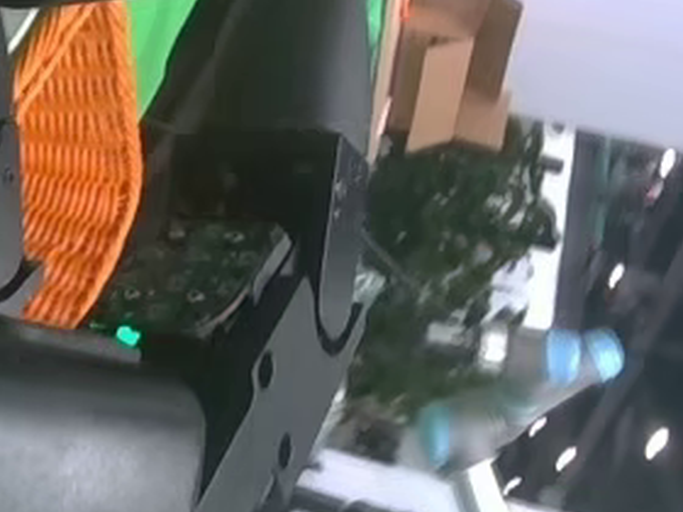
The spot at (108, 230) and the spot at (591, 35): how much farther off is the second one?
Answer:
About 2.11 m
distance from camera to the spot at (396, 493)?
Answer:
About 1.92 m
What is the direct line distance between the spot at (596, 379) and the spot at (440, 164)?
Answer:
About 3.36 m
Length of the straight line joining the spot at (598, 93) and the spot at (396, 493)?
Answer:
About 1.42 m
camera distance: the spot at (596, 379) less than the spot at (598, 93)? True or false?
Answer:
True
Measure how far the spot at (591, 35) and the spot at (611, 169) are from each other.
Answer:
About 3.09 m
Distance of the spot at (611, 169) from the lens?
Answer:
About 5.61 m
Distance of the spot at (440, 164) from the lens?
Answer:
About 4.70 m
